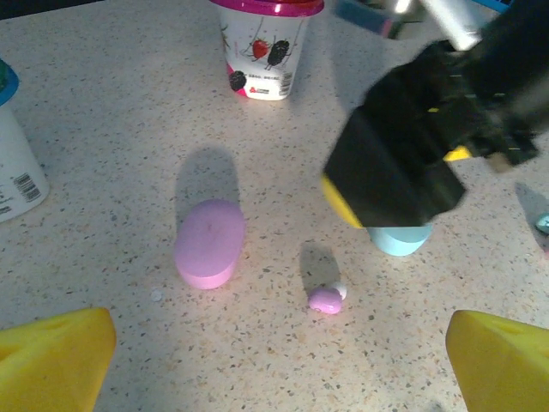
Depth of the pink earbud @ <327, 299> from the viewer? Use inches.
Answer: 8.0 inches
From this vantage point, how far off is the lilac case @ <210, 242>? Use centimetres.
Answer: 20.7 centimetres
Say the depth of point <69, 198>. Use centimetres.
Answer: 25.0 centimetres
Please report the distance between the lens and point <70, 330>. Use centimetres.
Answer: 7.9 centimetres
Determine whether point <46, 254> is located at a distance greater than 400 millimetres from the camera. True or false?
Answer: false
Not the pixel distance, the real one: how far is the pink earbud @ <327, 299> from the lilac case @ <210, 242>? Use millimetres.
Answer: 80 millimetres
